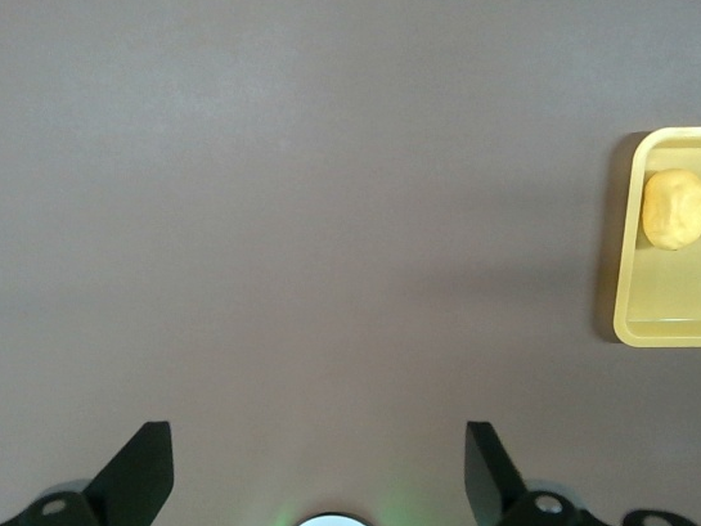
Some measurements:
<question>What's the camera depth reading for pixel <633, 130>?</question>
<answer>roughly 575 mm</answer>
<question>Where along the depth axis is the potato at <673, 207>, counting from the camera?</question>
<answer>roughly 551 mm</answer>
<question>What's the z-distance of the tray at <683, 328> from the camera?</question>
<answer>roughly 624 mm</answer>
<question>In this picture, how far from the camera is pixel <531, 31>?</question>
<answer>roughly 553 mm</answer>
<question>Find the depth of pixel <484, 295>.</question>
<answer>roughly 635 mm</answer>
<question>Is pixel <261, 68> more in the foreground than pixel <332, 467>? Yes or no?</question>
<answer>yes</answer>
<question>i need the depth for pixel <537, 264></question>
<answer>roughly 621 mm</answer>
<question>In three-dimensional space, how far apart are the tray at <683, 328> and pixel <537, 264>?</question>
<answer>roughly 206 mm</answer>
